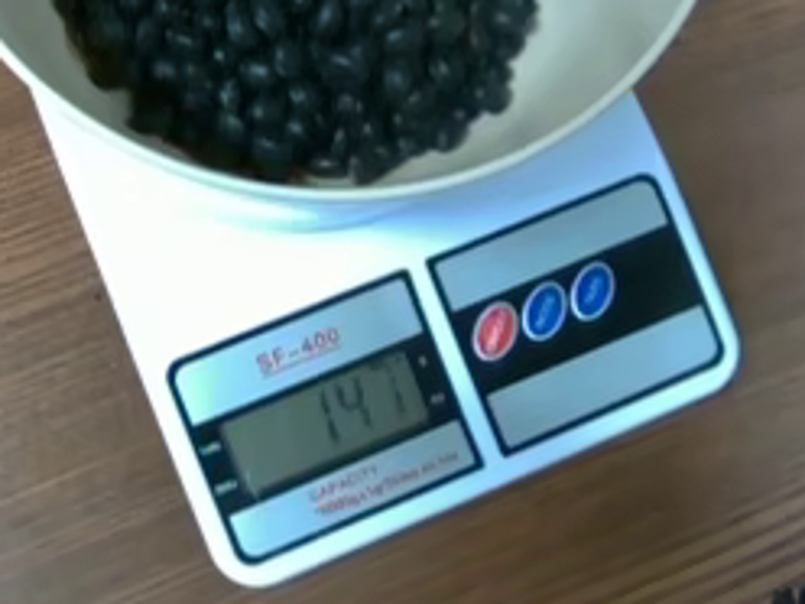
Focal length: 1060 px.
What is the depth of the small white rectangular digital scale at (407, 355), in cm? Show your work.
Physical span ≈ 15.1 cm
Edges: (135, 359), (660, 149)
Apparent span = sqrt((660 - 135)^2 + (359 - 149)^2) = 565 px
Distance from the camera = focal length * physical span / apparent span = 1060 * 15.1 / 565 = 28.3 cm
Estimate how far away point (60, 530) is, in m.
0.28
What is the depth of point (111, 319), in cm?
29.1
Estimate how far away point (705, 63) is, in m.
0.32
